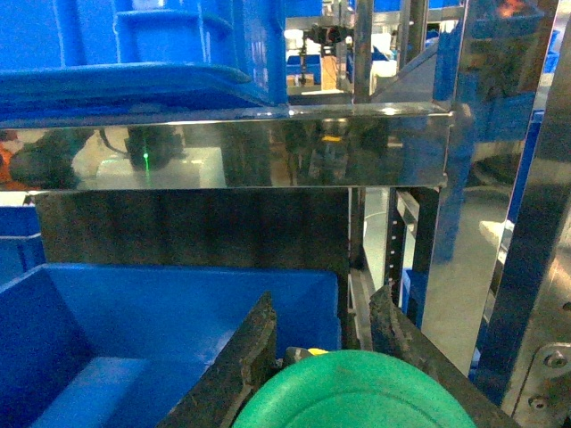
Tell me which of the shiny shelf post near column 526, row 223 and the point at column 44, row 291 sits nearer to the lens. the shiny shelf post near column 526, row 223
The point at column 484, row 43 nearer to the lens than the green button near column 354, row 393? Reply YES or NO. NO
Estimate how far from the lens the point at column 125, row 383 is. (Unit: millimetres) ~540 mm
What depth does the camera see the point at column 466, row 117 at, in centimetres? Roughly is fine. ~18 cm
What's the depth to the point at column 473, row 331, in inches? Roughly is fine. ~10 in
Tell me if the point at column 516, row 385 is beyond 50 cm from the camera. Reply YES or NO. NO
